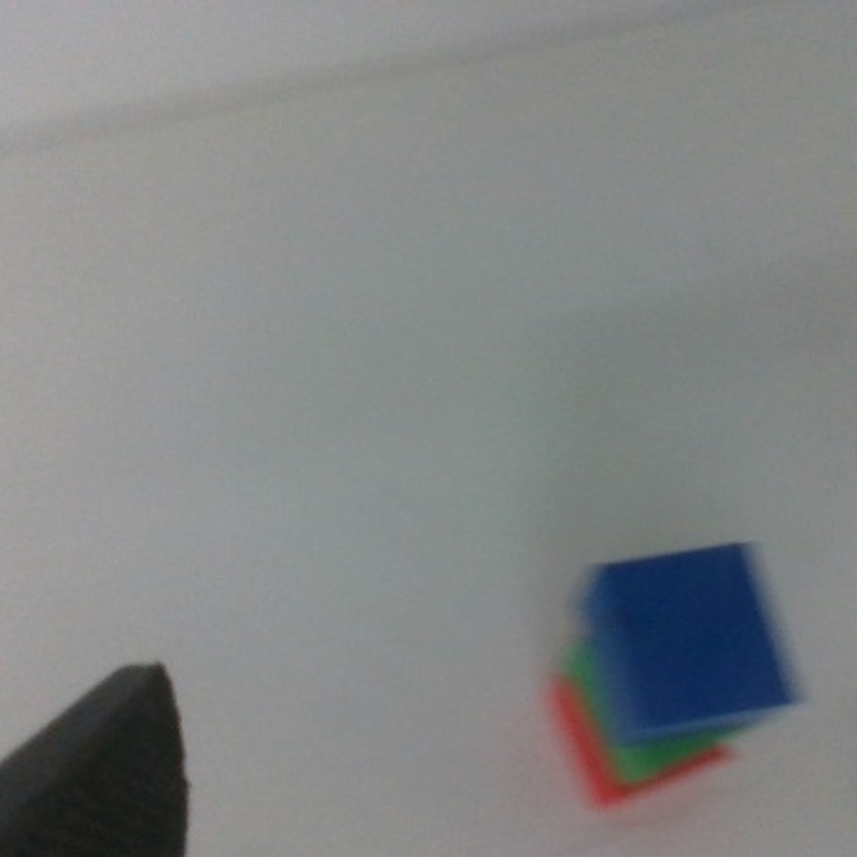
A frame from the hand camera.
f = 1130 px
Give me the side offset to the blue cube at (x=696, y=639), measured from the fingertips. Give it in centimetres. 5.3 to the right
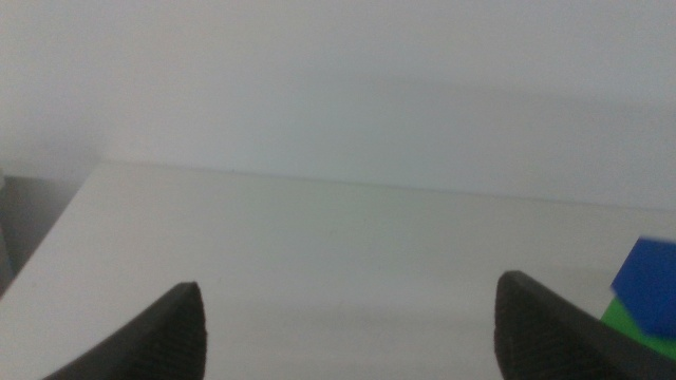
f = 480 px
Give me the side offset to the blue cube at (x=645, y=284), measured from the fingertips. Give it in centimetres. 20.6 to the right
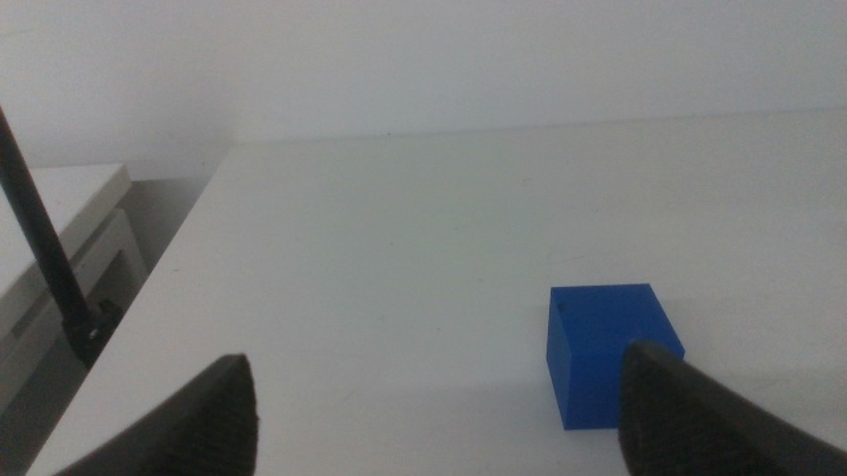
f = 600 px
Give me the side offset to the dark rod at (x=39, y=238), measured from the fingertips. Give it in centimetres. 27.4 to the left
